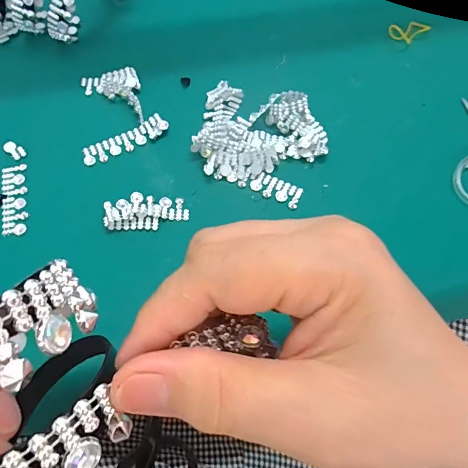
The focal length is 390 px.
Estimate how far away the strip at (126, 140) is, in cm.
35.7
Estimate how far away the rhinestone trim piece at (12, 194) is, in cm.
33.2
